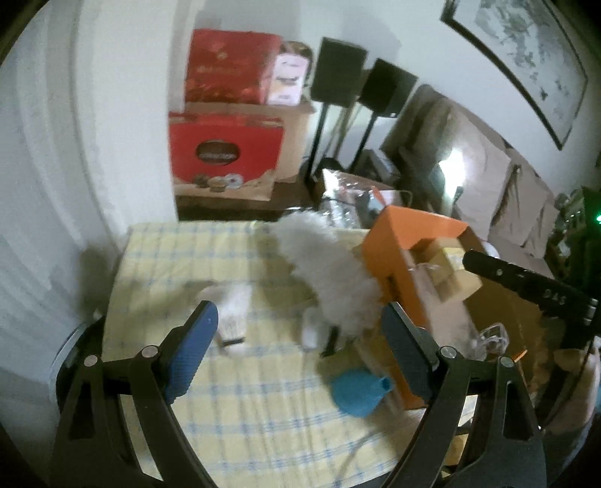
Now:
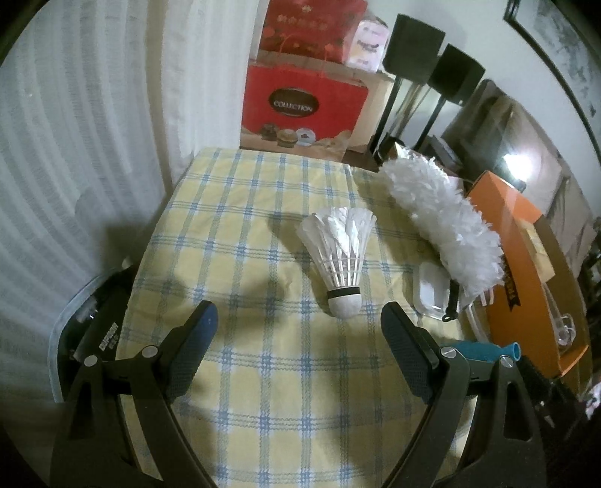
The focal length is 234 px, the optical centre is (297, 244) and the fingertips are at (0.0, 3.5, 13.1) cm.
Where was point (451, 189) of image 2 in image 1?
[332, 243]
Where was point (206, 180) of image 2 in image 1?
[139, 257]
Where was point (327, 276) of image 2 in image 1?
[218, 331]
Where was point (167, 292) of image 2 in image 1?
[123, 350]
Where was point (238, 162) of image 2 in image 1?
[161, 236]
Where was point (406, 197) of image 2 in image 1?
[293, 254]
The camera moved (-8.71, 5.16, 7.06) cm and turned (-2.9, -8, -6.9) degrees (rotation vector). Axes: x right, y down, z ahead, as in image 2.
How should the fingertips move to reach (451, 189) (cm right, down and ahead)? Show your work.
Same point in image 1: (332, 243)
Lens distortion: too large to triangulate
Depth ≈ 21.0 cm
Right of the camera ≈ 16.8 cm
Down from the camera ≈ -5.9 cm
From the fingertips = (right, down, depth) − fingertips = (16.8, -5.9, 21.0) − (0.0, 3.5, 13.1) = (16.8, -9.4, 7.9) cm
Between the fingers? no
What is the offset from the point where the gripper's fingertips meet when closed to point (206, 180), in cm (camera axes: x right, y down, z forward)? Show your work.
Same point in image 1: (139, 257)
Lens distortion: too large to triangulate
Depth ≈ 24.6 cm
Right of the camera ≈ -10.4 cm
Down from the camera ≈ -7.2 cm
From the fingertips = (right, down, depth) − fingertips = (-10.4, -7.2, 24.6) − (0.0, 3.5, 13.1) = (-10.4, -10.7, 11.5) cm
Between the fingers? no
